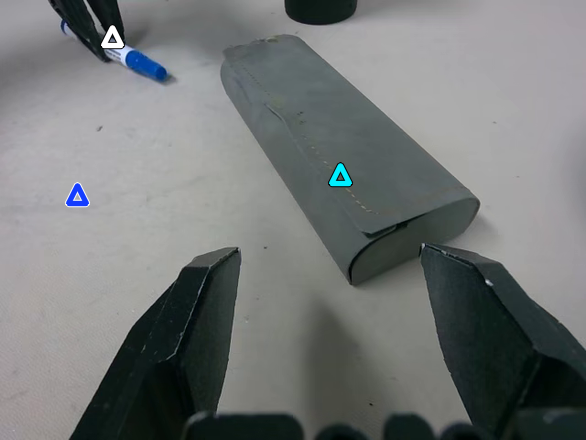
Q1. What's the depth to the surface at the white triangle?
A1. The surface at the white triangle lies at roughly 27.6 centimeters from the camera.

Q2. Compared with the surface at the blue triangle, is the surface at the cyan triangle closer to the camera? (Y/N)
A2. Y

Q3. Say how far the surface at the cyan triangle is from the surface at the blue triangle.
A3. A string stretched from the surface at the cyan triangle to the surface at the blue triangle would measure 13.9 centimeters.

